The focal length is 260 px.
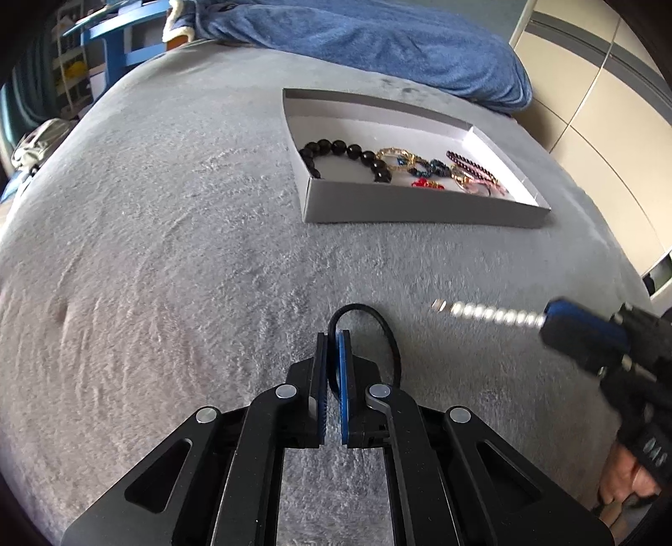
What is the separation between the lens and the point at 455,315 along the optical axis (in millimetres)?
152

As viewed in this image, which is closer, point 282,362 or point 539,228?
point 282,362

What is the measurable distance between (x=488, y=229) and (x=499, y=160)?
0.165 metres

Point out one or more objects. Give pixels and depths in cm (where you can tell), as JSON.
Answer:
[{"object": "gold chain", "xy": [396, 153]}, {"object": "blue blanket", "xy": [378, 38]}, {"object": "black bead bracelet", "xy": [348, 151]}, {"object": "cream wardrobe", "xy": [608, 105]}, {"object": "shallow grey box", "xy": [420, 207], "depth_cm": 17.4}]

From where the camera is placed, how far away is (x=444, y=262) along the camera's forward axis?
0.175 meters

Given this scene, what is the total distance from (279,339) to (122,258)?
0.114 metres

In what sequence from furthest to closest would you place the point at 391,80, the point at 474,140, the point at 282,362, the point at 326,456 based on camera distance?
1. the point at 391,80
2. the point at 474,140
3. the point at 282,362
4. the point at 326,456

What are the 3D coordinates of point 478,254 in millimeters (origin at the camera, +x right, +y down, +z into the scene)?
(116, -19, 189)

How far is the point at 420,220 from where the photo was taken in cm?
18.9

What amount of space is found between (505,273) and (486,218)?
0.054 m

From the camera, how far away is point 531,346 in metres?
0.152

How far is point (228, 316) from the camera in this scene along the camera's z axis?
4.80 inches

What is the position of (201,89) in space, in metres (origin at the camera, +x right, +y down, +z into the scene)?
(-0.211, -0.295, 0.283)

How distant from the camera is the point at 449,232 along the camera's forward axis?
0.640 feet

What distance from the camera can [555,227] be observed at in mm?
281

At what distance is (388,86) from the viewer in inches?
17.29

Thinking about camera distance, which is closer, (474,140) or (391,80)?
(474,140)

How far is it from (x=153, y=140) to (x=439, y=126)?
36.9 centimetres
